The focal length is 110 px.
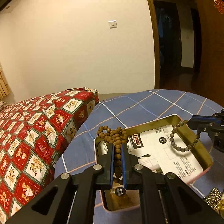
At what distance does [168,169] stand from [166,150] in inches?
1.79

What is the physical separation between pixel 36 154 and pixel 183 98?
1.746ft

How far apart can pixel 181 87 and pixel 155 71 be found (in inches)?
41.15

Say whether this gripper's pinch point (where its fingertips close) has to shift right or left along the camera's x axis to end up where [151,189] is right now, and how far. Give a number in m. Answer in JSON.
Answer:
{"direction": "right", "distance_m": 0.018}

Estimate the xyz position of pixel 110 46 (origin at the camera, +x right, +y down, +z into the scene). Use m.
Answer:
(-0.027, -0.790, 1.100)

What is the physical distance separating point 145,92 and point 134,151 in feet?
0.83

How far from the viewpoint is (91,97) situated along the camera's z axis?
1.706 feet

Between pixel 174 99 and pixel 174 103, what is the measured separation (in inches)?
0.93

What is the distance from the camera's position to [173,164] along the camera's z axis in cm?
16.7

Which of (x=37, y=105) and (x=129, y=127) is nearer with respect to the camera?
(x=129, y=127)

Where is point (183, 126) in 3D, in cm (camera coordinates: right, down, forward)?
(16.3, 3.0, 20.2)

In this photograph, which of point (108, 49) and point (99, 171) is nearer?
point (99, 171)

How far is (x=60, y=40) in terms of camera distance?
1089 millimetres

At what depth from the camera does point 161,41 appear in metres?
2.10

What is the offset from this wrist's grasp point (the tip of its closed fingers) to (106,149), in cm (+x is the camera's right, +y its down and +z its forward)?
(-1.9, 3.8, 9.2)

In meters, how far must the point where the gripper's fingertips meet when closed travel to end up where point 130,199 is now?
0.11

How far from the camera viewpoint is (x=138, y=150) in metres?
0.21

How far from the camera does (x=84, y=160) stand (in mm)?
211

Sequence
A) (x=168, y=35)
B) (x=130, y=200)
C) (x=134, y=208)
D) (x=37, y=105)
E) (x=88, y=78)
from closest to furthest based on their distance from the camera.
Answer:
1. (x=134, y=208)
2. (x=130, y=200)
3. (x=37, y=105)
4. (x=88, y=78)
5. (x=168, y=35)

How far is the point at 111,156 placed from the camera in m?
0.09

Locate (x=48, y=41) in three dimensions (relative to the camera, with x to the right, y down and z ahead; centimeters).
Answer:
(-94.7, -105.6, 110.1)

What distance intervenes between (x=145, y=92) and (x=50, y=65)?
1603mm

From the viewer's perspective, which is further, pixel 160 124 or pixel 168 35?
pixel 168 35

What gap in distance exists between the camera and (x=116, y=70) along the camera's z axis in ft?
4.23

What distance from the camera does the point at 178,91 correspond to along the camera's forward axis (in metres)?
0.36

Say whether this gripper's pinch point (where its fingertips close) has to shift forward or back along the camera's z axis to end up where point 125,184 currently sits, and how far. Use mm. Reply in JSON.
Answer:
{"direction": "back", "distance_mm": 67}

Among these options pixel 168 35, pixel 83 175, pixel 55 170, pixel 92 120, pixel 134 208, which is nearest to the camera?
pixel 83 175
